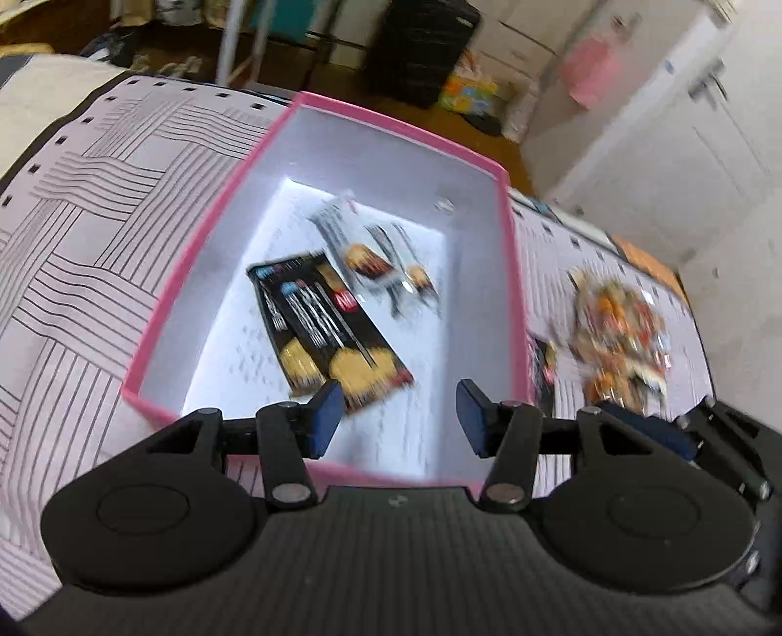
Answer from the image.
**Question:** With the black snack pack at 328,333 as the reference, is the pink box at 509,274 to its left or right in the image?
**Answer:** right

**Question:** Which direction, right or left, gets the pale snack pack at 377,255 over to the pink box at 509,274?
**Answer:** right

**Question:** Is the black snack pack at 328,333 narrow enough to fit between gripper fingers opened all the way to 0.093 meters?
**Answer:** yes

